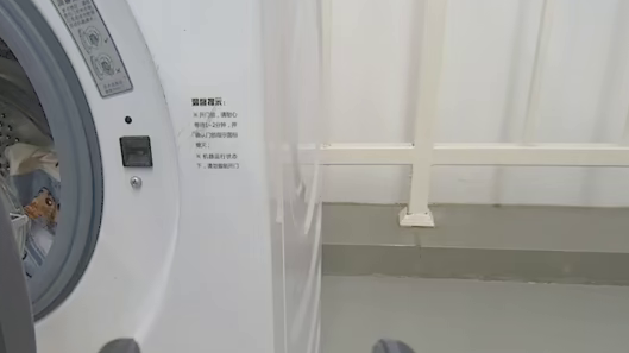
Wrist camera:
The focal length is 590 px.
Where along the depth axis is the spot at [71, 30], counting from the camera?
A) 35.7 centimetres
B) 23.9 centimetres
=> A
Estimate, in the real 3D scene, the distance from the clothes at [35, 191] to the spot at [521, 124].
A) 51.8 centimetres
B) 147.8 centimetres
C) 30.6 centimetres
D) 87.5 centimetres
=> D
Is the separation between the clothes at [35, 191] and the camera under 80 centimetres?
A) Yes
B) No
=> A
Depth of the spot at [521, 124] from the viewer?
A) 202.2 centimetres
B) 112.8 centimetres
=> B
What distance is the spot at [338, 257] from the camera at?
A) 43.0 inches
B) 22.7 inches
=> A
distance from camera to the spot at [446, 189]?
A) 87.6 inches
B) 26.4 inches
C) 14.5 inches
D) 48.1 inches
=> D
